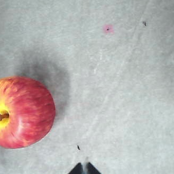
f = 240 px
**Question:** Relative to the gripper, how far over to the left or right is the apple at (17,111)?
**Answer:** Left 2.5 inches

**Question:** Question for the scene: gripper goes 1.8 inches ahead in its facing direction — is the apple at (17,111) still beyond it? True or false?
**Answer:** True

